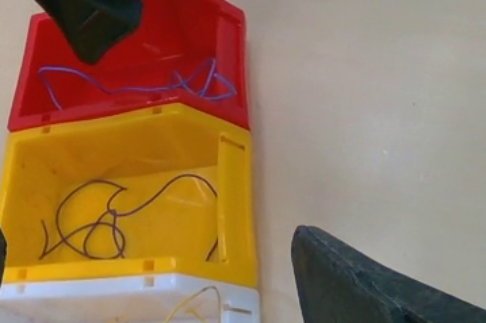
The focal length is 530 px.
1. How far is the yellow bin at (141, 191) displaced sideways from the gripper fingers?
left by 15 mm
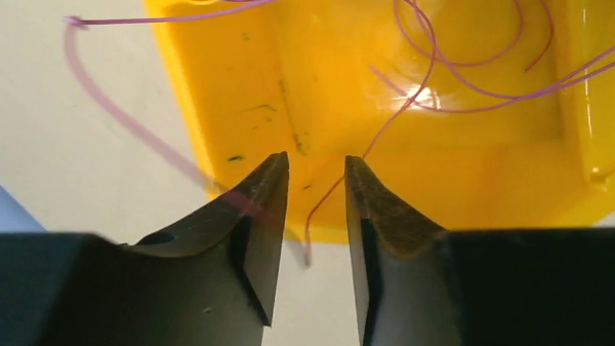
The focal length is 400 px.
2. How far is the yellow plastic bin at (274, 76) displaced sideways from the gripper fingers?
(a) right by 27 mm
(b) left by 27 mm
(b)
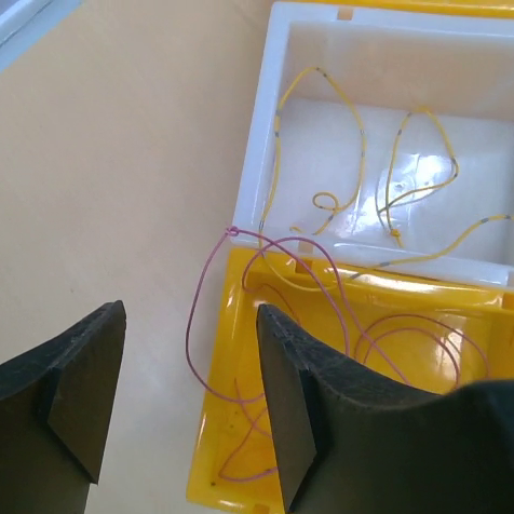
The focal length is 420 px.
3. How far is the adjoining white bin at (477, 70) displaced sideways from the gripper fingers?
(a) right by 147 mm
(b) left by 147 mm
(a)
